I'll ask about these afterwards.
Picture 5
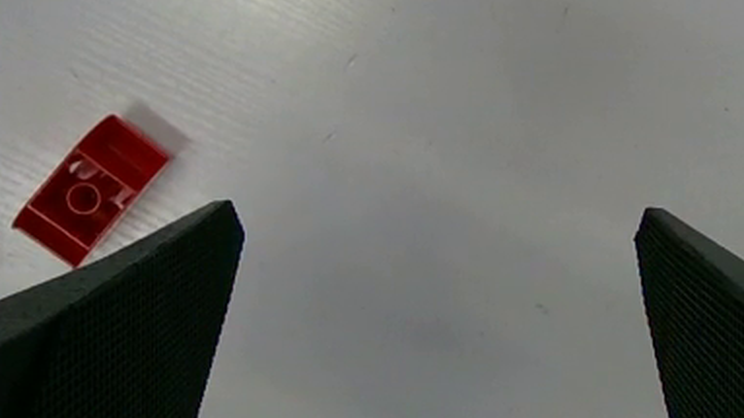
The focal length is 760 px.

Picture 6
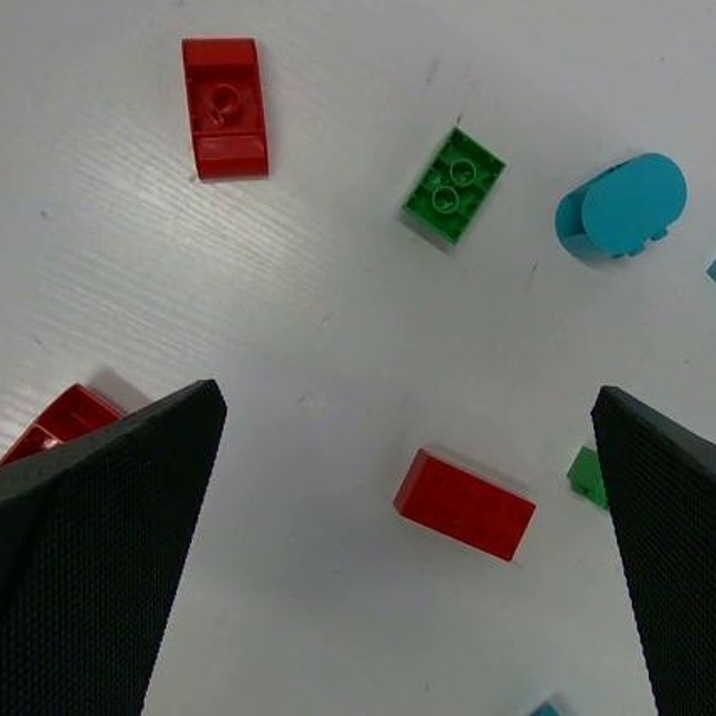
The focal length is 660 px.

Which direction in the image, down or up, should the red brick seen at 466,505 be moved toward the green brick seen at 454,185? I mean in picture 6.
up

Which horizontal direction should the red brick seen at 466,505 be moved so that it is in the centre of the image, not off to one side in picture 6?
left

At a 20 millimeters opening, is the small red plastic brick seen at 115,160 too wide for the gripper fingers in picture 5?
Yes

